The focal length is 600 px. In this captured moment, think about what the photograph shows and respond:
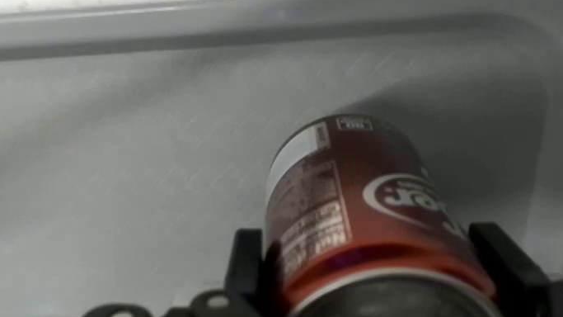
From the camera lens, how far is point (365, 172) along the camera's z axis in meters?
0.162

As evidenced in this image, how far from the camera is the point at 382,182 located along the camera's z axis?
157mm

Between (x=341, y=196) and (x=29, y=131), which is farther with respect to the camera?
(x=29, y=131)

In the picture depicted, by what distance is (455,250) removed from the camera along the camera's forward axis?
135mm

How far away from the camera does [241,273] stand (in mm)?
138

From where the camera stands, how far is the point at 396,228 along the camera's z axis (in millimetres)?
136

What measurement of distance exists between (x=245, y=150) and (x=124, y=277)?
0.290ft

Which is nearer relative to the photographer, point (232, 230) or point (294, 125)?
point (294, 125)

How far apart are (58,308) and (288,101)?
0.154 m

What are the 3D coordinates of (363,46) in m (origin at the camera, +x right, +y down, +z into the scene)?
(0.032, -0.043, 0.238)

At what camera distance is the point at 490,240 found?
0.515ft

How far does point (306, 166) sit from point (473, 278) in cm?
6.1

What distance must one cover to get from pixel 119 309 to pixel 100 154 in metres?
0.147

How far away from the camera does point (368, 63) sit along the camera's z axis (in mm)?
241

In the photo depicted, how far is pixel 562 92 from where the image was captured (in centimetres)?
24.3

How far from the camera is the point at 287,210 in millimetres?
161

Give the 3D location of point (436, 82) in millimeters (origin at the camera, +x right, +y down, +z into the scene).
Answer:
(61, -30, 245)

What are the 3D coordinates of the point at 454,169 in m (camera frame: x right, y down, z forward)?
(0.074, 0.005, 0.261)

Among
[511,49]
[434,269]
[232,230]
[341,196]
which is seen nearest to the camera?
[434,269]

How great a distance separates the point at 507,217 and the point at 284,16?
0.137 m

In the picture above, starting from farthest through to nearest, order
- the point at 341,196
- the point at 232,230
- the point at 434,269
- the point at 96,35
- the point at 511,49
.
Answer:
the point at 232,230 → the point at 511,49 → the point at 96,35 → the point at 341,196 → the point at 434,269

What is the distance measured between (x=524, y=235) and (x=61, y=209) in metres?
0.209

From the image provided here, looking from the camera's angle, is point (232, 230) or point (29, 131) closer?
point (29, 131)
